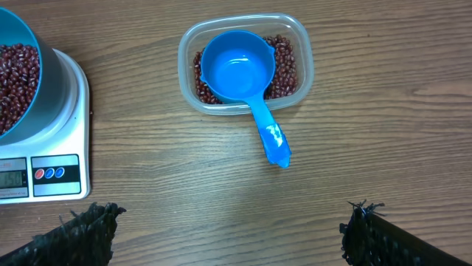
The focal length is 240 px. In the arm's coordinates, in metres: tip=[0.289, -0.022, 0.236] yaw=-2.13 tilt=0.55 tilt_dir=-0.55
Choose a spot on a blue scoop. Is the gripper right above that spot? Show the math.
Blue scoop: pixel (238, 59)
Where the gripper would land: (235, 177)
Offset right in the image ~ 0.004 m
Offset up in the image ~ 0.160 m
Image right, in the arm's axes = (cos(yaw), sin(yaw)) = (cos(-2.13), sin(-2.13)) = (-0.531, -0.848)
Image up, in the arm's axes = (-sin(yaw), cos(yaw)) = (0.848, -0.531)
Move = offset right * image right + offset up * image up = 0.004 * (-0.531, -0.848) + 0.160 * (0.848, -0.531) = (0.134, -0.088) m
Target = tip + move = (0.289, -0.022) + (0.134, -0.088) = (0.423, -0.110) m
Length of the move = sqrt(0.134**2 + (-0.088)**2) = 0.160 m
Lined up (within 0.02 m)? 0.160 >= 0.02, so no
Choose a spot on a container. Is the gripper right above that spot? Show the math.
Container: pixel (271, 24)
Where the gripper would land: (235, 177)
Offset right in the image ~ 0.044 m
Offset up in the image ~ 0.193 m
Image right, in the arm's axes = (cos(yaw), sin(yaw)) = (cos(-2.13), sin(-2.13)) = (-0.531, -0.848)
Image up, in the arm's axes = (-sin(yaw), cos(yaw)) = (0.848, -0.531)
Move = offset right * image right + offset up * image up = 0.044 * (-0.531, -0.848) + 0.193 * (0.848, -0.531) = (0.140, -0.140) m
Target = tip + move = (0.289, -0.022) + (0.140, -0.140) = (0.429, -0.162) m
Length of the move = sqrt(0.140**2 + (-0.140)**2) = 0.198 m
Lined up (within 0.02 m)? 0.198 >= 0.02, so no
